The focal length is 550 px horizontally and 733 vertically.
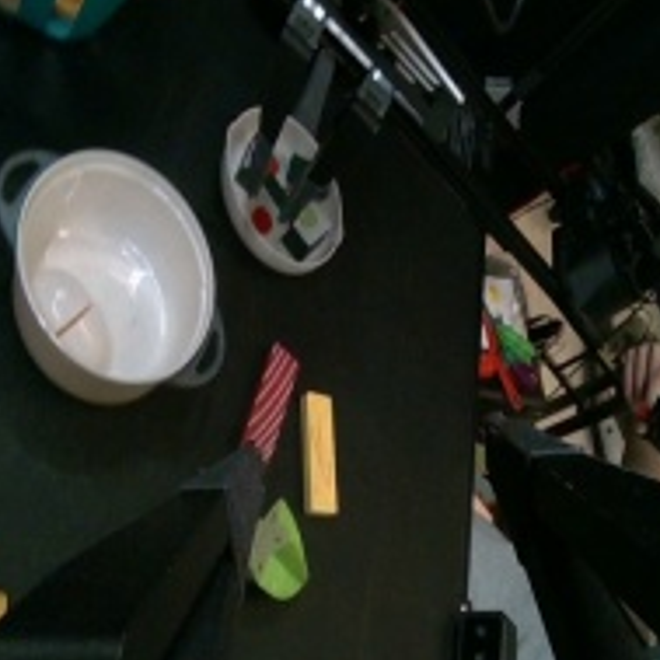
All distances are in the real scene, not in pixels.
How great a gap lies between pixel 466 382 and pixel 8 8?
0.484m

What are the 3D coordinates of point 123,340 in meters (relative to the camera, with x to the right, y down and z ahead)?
(-0.139, 0.006, 0.372)

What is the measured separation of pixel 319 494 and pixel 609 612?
1.107 ft

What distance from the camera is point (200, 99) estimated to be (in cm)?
48.1

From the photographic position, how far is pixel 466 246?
69.0 cm

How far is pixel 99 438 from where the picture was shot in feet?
1.149

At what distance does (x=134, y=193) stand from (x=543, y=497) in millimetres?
333

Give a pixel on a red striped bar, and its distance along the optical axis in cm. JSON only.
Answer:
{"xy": [281, 406], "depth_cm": 43.2}

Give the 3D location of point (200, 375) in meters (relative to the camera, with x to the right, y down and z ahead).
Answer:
(-0.083, 0.022, 0.356)

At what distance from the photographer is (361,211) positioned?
1.891ft

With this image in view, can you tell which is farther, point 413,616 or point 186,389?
point 413,616

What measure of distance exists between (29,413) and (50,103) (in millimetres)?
170

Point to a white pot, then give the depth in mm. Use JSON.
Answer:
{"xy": [113, 270], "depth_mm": 381}

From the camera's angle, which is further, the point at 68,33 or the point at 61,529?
the point at 68,33

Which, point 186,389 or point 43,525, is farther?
point 186,389

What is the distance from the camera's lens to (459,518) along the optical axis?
0.544m

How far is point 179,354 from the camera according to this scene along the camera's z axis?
356 mm

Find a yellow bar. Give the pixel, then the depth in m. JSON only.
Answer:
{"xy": [323, 455], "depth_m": 0.445}

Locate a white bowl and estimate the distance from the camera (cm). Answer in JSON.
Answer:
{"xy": [281, 197], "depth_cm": 44.2}

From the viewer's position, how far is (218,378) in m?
0.415

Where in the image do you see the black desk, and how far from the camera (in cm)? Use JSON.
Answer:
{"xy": [85, 483], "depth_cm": 33.7}

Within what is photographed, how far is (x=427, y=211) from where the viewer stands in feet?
2.156
